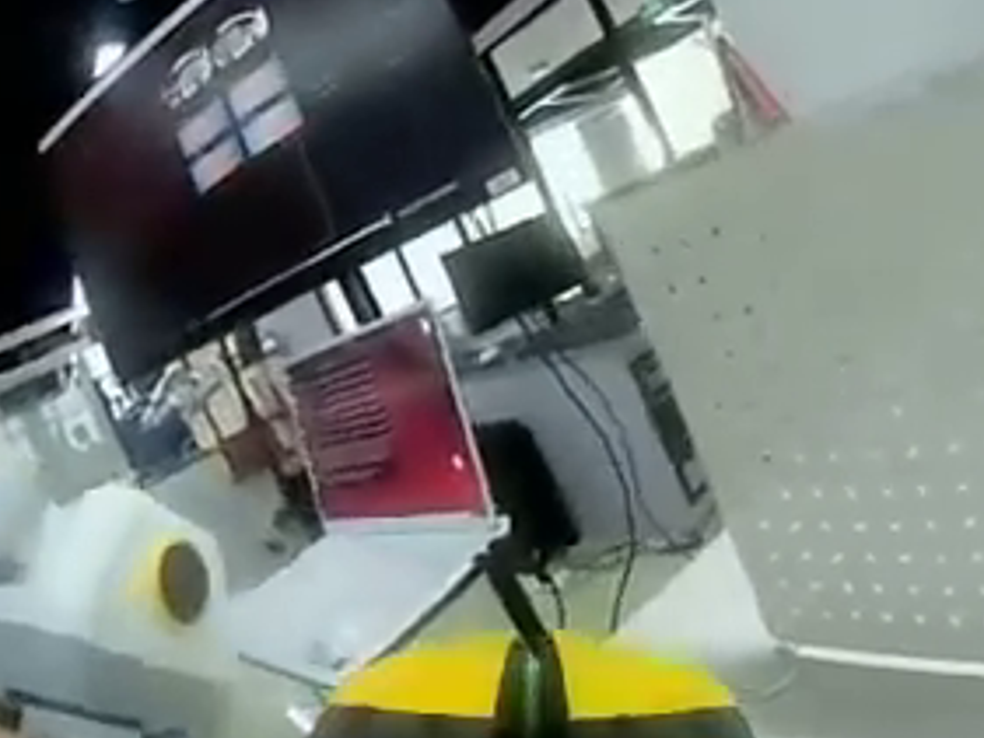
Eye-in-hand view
(1) Is the dark monitor near column 513, row 274's width bigger than 2.5 feet? Yes or no?
Solution: No.
(2) Roughly how long would you say the dark monitor near column 513, row 274 is? Answer in a sentence.
Solution: It's about 1.8 feet long.
